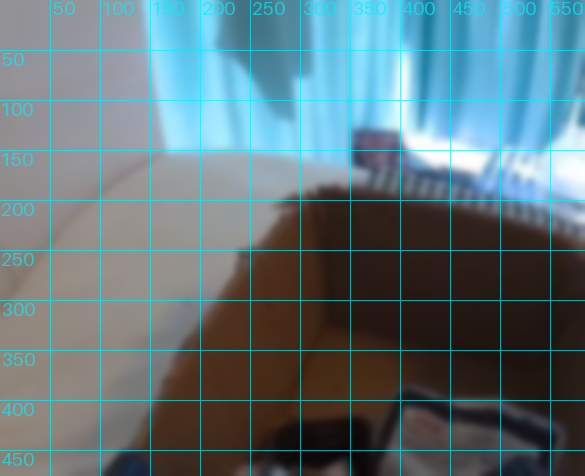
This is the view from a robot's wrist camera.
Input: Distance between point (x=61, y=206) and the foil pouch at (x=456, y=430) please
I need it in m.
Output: ~0.550 m
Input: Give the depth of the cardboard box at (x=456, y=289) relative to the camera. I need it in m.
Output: ~0.313 m
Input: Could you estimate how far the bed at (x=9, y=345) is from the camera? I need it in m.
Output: ~0.424 m
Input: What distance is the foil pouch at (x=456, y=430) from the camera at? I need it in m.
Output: ~0.231 m
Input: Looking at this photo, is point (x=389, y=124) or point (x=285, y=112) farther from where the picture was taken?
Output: point (x=389, y=124)
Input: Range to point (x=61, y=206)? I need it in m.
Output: ~0.545 m
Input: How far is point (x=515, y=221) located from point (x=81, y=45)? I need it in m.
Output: ~0.557 m
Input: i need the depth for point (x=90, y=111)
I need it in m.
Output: ~0.554 m
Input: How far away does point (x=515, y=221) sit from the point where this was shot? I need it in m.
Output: ~0.266 m
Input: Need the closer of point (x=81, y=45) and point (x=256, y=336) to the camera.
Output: point (x=256, y=336)
